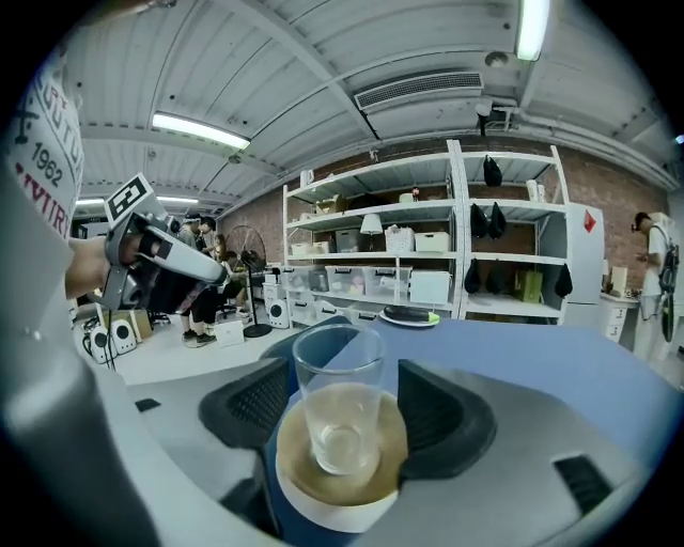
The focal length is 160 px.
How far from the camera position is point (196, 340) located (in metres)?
1.55

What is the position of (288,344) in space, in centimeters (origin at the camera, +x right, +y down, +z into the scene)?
(-10.6, 13.1, 29.7)

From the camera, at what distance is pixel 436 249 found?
3.672 feet

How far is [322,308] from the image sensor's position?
5.606 ft

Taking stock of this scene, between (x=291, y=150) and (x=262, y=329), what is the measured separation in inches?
112.29

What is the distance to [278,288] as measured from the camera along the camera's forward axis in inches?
90.30

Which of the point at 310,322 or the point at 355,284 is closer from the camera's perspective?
the point at 355,284

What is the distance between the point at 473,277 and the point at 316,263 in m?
1.96

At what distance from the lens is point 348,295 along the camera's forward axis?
159.9 cm

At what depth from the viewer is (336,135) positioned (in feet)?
6.27

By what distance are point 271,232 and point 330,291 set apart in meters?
2.13

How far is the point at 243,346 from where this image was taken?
64.00 inches

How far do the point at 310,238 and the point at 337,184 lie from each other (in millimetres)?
1040

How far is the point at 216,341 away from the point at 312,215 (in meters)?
1.99

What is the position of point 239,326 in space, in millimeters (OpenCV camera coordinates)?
(-1202, 567, 1686)

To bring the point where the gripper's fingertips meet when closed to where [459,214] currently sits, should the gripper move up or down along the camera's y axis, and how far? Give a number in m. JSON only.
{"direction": "up", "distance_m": 0.544}

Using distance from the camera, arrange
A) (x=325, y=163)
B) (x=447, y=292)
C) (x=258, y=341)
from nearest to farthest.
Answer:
(x=447, y=292) < (x=258, y=341) < (x=325, y=163)

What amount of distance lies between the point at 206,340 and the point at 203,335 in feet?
0.41

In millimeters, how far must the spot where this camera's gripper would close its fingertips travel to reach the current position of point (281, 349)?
222

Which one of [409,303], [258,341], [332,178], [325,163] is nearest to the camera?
[409,303]

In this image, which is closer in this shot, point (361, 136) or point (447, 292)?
point (447, 292)

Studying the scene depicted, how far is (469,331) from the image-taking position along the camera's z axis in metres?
0.35

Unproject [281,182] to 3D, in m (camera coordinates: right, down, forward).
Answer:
(-1.119, -1.802, 2.651)

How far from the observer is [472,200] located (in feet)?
3.16

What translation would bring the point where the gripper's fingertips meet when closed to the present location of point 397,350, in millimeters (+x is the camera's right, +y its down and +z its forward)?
(123, 99, 205)

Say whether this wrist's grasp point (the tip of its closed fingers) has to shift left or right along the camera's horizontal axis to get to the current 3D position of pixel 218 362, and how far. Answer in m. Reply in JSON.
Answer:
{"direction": "left", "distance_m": 1.228}

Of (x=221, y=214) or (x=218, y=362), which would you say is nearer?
(x=218, y=362)
